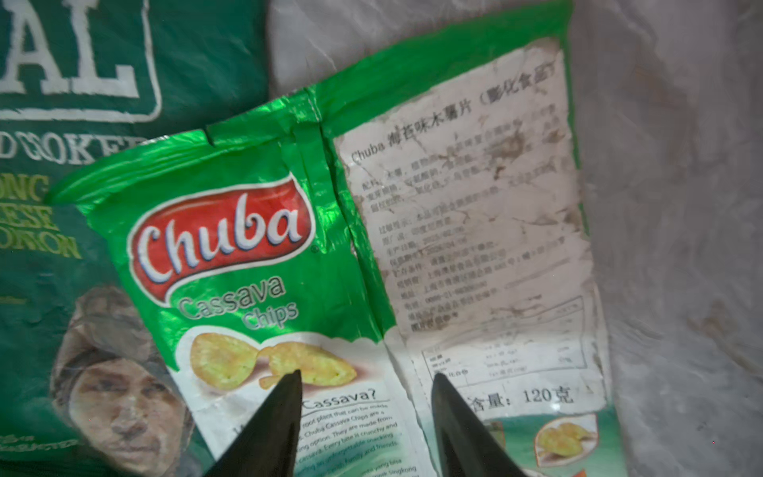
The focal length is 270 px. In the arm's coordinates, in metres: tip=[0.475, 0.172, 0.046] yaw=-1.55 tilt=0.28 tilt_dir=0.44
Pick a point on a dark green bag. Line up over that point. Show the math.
Dark green bag: pixel (115, 73)
Where the gripper would land: (374, 351)
Offset right in the picture ≈ -0.094 m
Offset up in the picture ≈ 0.103 m
Picture right, in the arm's axes = (cos(yaw), sin(yaw)) = (cos(-1.55), sin(-1.55)) = (0.021, -1.000)
Picture up, in the arm's axes = (-sin(yaw), cos(yaw)) = (1.000, 0.021)
Move = offset right × picture right + offset up × picture up = -0.094 × (0.021, -1.000) + 0.103 × (1.000, 0.021) = (0.101, 0.096) m
Goal = tip + move = (0.475, 0.172) + (0.101, 0.096) = (0.576, 0.268) m
Length of the move = √(0.101² + 0.096²) = 0.139 m
Lined up before the move (within 0.02 m)? 0.139 ≥ 0.02, so no
